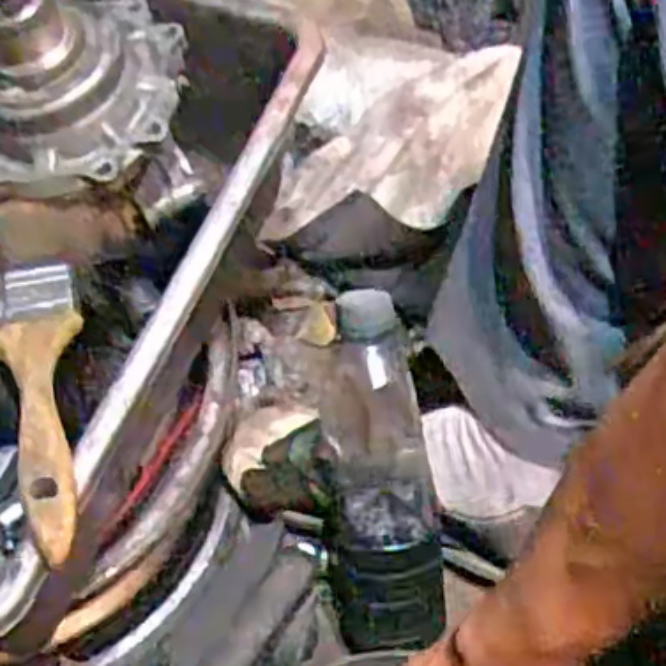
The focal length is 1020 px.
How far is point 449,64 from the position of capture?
0.866 meters

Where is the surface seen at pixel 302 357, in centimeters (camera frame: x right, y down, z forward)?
(-2.3, 2.0, 77.5)

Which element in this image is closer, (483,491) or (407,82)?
(483,491)

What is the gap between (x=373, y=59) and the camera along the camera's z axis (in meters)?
0.890

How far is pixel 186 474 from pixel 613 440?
0.872ft

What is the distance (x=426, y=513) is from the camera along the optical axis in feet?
1.987

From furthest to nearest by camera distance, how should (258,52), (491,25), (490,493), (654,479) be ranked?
(491,25), (490,493), (258,52), (654,479)

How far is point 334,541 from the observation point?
61.2 centimetres

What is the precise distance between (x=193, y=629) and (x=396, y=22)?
62.4 centimetres

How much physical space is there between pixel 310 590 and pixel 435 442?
12.1 centimetres

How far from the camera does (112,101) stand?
0.513m

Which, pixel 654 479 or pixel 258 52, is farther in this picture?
pixel 258 52

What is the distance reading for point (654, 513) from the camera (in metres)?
0.394

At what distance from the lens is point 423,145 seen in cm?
81.1

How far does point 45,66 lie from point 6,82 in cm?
2.0

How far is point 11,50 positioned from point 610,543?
349mm

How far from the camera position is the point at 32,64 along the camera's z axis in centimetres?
49.3

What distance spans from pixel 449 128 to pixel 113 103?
14.42 inches

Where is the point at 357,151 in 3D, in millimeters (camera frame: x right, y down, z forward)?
(19, -141, 831)

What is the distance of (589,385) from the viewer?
1.866 ft

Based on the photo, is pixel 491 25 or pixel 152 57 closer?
pixel 152 57

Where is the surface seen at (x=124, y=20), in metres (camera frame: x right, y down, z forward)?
(-0.107, -0.158, 0.543)

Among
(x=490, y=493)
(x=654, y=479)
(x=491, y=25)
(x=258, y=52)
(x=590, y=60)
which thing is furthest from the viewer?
(x=491, y=25)
